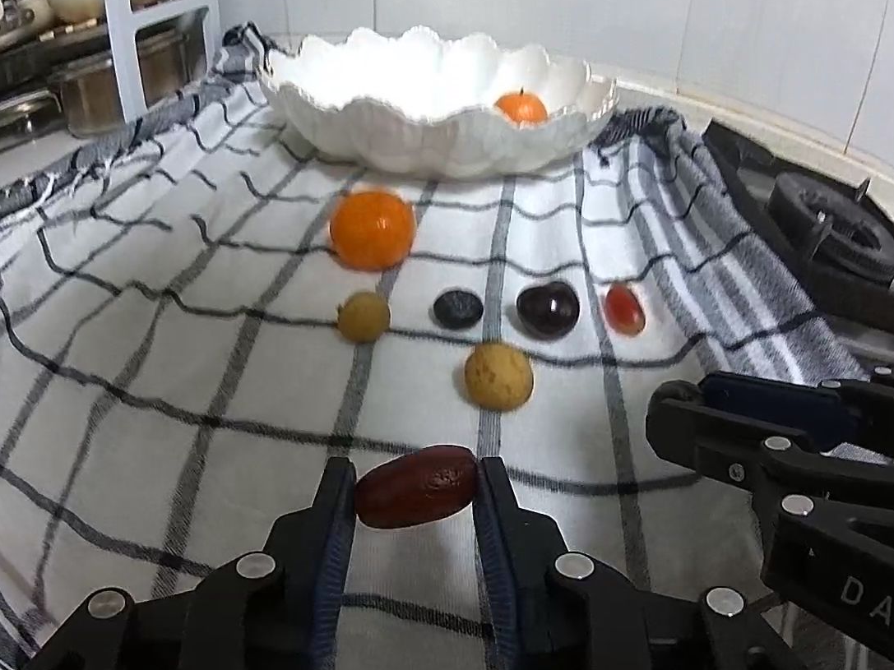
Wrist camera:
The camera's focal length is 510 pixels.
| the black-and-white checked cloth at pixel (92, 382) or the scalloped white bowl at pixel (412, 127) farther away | the scalloped white bowl |
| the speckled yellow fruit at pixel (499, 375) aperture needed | 1.0 inches |
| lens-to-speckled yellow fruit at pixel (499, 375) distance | 7.3 inches |
